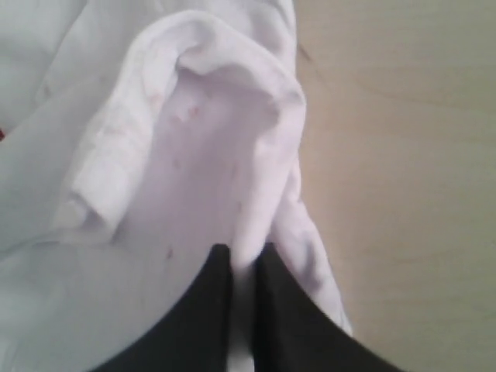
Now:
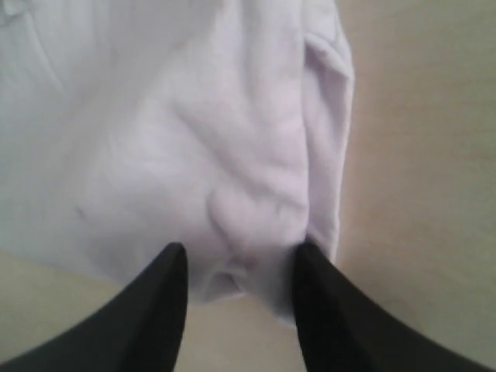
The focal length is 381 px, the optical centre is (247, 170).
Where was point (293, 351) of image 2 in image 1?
out of view
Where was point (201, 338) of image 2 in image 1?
out of view
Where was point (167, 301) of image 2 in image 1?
on the gripper
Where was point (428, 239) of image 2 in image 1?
out of view
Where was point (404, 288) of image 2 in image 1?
out of view
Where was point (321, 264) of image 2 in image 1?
on the gripper
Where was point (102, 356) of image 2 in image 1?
on the gripper
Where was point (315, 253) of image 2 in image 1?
on the gripper
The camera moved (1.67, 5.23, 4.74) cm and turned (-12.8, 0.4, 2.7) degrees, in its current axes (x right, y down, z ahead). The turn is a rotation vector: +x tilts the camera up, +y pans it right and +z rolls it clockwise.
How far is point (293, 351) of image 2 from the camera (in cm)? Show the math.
Match in image 1: out of view, so can't triangulate
Estimated depth ≈ 13.9 cm
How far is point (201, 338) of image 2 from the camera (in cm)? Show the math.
Match in image 1: out of view, so can't triangulate
Estimated depth ≈ 16.5 cm
